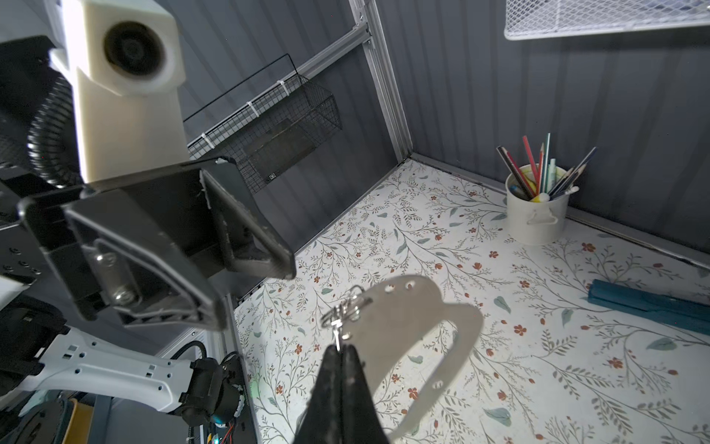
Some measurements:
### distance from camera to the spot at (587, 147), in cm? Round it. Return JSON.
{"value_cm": 43}

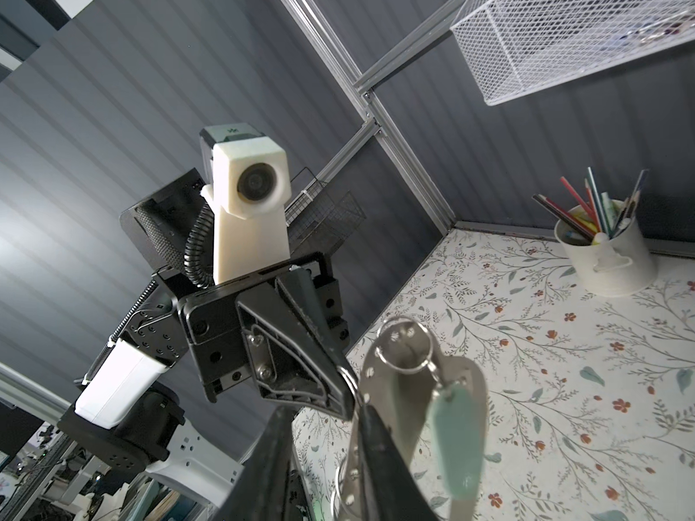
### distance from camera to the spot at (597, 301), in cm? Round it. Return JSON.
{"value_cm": 51}

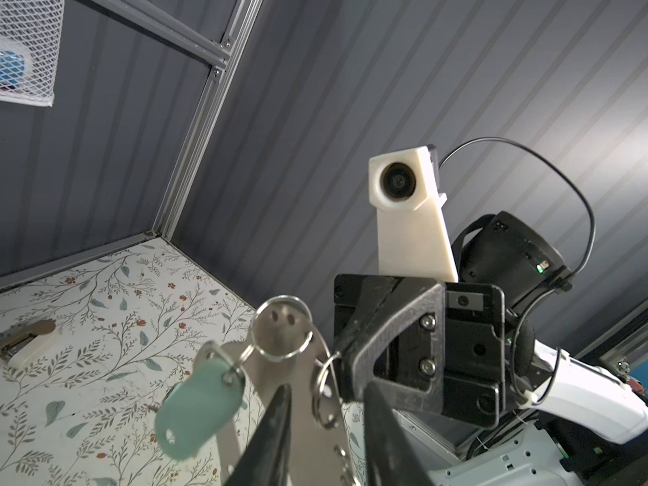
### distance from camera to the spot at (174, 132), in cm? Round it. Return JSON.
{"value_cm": 63}

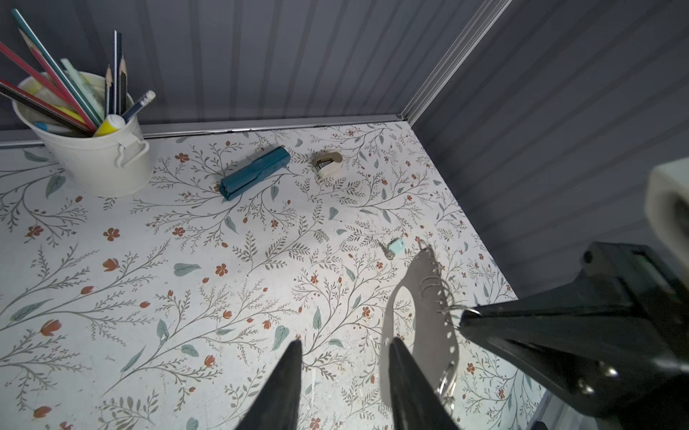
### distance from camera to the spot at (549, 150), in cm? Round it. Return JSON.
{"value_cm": 53}

